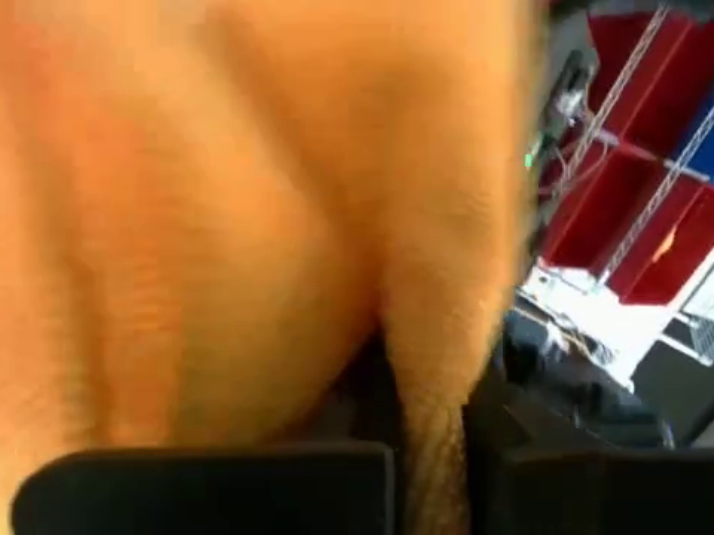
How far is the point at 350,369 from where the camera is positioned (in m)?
0.083

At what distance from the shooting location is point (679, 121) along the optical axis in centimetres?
254.1

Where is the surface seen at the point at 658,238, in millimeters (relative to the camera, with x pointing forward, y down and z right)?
(2796, -173, 1797)

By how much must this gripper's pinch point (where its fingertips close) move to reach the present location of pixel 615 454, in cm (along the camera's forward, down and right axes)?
(-7.3, -0.5, 0.5)

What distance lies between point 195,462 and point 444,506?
43mm

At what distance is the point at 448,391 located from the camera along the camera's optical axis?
2.87 inches

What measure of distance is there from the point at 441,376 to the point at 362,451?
4.7 cm

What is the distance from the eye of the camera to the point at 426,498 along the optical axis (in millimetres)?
67

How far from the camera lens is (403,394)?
73mm

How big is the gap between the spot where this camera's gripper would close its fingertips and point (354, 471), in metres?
0.075

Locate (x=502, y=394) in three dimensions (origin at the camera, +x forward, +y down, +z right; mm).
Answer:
(72, 19, 22)

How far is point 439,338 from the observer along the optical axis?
8.0 centimetres

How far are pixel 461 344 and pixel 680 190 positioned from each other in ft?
10.556

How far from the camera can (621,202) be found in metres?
2.728

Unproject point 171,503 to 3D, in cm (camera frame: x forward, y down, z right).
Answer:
(3.6, 1.8, -1.4)

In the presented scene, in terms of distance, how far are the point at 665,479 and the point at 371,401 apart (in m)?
0.041

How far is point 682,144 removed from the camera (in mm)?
2558

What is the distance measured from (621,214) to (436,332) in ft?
10.257

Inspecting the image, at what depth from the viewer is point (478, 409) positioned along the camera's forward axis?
68mm
